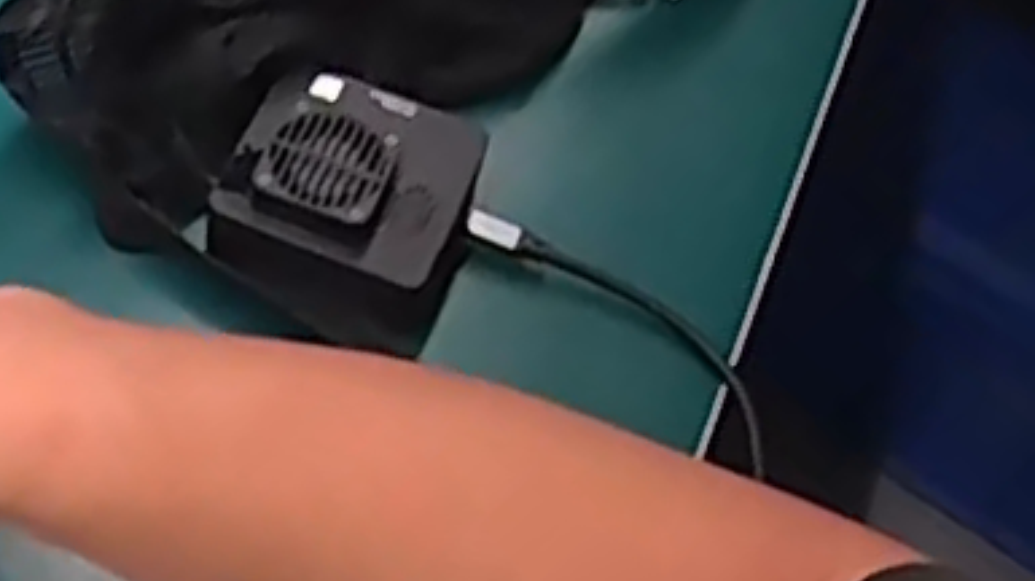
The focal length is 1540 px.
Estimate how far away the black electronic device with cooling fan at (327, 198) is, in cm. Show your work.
Edges: (225, 168), (463, 252)
Real span: about 8.5 cm
Span in pixels = sqrt((463 - 225)^2 + (252 - 168)^2) = 252 px
Distance = focal length * real span / span in pixels = 1540 * 8.5 / 252 = 51.9 cm
